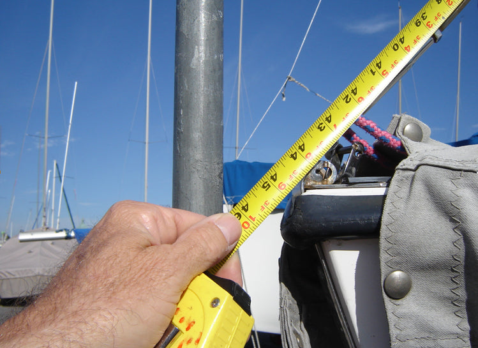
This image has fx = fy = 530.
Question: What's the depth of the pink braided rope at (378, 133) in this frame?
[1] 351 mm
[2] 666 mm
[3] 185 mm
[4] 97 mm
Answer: [1]

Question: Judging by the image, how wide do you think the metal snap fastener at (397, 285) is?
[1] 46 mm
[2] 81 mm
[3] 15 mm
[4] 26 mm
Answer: [3]

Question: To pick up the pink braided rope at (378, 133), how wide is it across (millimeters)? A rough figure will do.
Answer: 7 mm.

